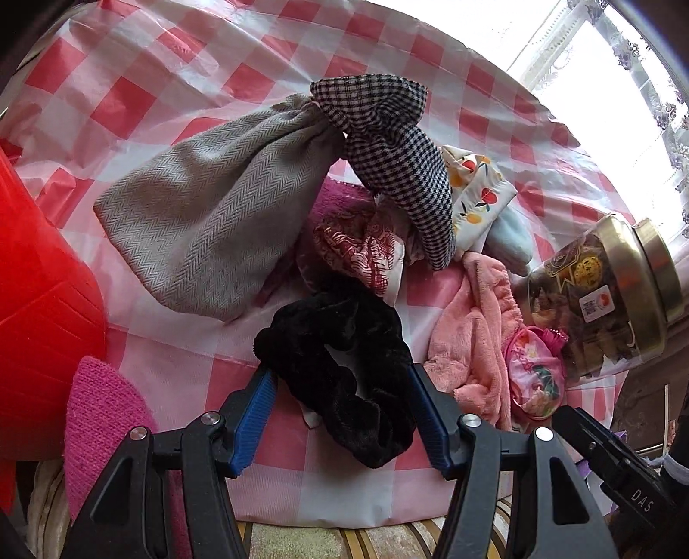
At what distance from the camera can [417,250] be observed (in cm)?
16.5

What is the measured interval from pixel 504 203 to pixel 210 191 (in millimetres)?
246

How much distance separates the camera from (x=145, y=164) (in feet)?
0.289

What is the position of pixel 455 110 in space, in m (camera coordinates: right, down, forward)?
(0.195, -0.314, 0.333)

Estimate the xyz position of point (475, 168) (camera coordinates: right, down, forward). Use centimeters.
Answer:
(12.9, -12.2, 20.8)

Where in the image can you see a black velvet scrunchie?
[345, 366]

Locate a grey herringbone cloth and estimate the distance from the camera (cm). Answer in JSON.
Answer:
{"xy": [215, 215], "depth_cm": 10.1}

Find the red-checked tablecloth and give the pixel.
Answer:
(181, 56)

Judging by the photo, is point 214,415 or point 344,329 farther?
point 344,329

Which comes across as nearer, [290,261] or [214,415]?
[214,415]

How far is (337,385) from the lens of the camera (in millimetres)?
110

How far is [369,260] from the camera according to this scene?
12.2 cm

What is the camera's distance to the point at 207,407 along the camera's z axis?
118mm

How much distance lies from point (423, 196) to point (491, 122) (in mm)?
402

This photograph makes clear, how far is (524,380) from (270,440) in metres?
0.168

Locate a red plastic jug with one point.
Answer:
(39,310)

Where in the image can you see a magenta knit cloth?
(103, 417)

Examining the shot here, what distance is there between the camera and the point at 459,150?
21.3 centimetres

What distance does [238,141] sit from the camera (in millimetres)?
105

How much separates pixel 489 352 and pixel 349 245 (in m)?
0.110

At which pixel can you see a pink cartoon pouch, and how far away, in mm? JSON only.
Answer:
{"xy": [536, 379], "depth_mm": 144}

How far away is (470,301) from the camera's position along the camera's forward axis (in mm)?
179

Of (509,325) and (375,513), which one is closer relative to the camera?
(375,513)
